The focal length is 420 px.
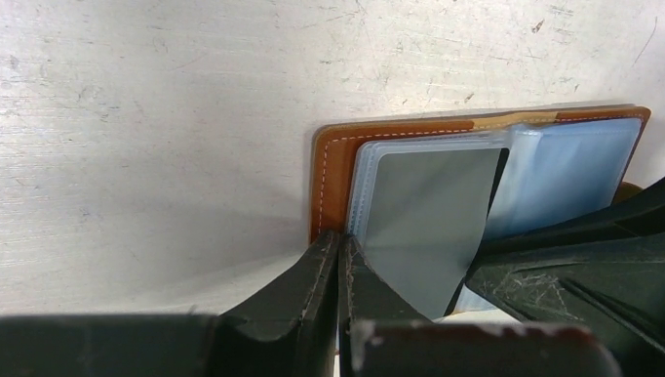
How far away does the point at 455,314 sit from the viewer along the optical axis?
20.3 centimetres

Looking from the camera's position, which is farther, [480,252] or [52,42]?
[480,252]

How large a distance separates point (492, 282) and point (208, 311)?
0.361ft

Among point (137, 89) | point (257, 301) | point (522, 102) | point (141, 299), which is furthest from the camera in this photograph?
point (522, 102)

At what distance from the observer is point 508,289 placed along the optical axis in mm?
165

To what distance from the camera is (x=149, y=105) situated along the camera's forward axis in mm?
109

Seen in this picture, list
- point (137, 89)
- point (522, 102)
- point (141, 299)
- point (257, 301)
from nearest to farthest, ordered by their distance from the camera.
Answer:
point (257, 301)
point (137, 89)
point (141, 299)
point (522, 102)

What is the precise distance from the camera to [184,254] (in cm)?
13.5

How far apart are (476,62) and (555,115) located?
5.0cm

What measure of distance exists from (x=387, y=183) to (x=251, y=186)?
0.148 ft

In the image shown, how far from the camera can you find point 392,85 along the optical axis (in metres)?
0.133

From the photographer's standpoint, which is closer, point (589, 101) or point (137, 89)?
point (137, 89)

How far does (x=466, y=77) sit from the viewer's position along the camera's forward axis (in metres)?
0.143

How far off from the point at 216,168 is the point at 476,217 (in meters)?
0.103

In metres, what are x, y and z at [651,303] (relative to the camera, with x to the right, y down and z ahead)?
(0.117, 0.042, 0.146)

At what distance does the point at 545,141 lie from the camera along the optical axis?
0.526 ft

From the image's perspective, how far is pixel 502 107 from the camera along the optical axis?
0.156 m

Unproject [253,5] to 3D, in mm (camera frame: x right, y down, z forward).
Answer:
(-20, -46, 107)

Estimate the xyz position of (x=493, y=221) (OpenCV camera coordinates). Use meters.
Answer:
(0.067, 0.014, 0.172)

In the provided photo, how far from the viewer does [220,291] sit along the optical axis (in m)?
0.147

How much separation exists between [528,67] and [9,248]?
172 millimetres

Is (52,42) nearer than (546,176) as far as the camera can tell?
Yes

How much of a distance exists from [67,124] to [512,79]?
140 millimetres
